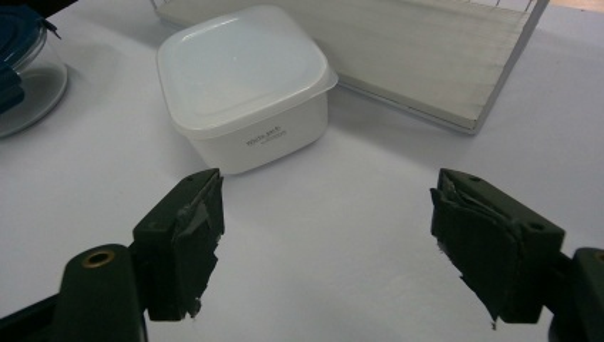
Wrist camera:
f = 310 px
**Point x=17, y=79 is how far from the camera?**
26.8 centimeters, roughly.

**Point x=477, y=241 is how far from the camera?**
7.7 centimeters, roughly.

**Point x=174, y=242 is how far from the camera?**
6.6 centimeters, roughly.

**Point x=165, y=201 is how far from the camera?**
7.9 centimeters, roughly.

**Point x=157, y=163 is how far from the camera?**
26.5 centimeters, roughly.

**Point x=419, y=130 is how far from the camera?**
24.8 centimeters, roughly.

